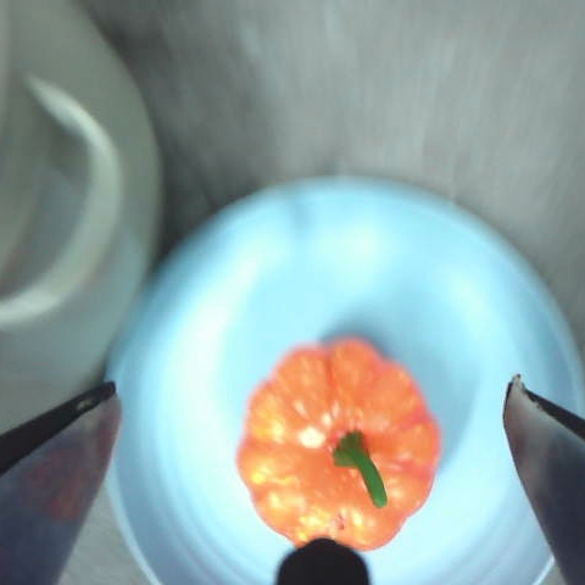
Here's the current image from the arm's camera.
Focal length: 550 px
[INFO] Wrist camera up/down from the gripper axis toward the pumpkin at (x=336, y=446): Down.
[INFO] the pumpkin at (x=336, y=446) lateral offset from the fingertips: 0.8 centimeters to the right.
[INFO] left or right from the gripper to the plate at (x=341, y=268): Right.
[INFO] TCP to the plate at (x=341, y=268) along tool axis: 13.5 centimeters.
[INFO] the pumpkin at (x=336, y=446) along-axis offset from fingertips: 4.6 centimeters.
